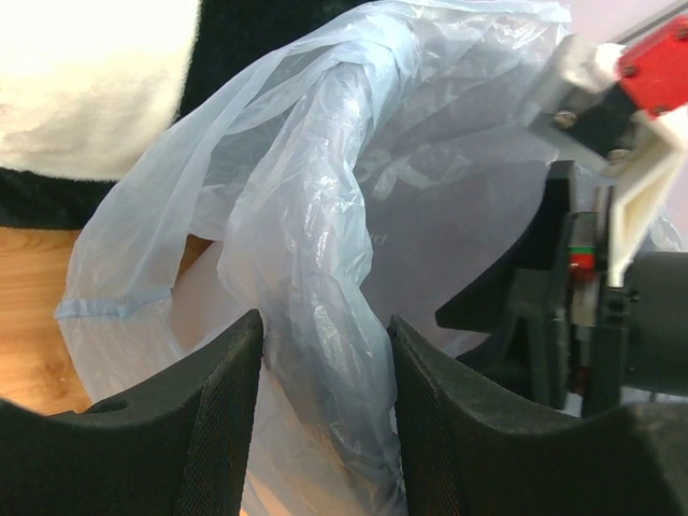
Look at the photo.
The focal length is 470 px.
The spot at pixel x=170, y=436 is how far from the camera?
6 cm
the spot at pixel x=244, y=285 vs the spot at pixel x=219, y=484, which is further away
the spot at pixel x=244, y=285
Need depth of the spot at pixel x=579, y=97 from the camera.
14 cm
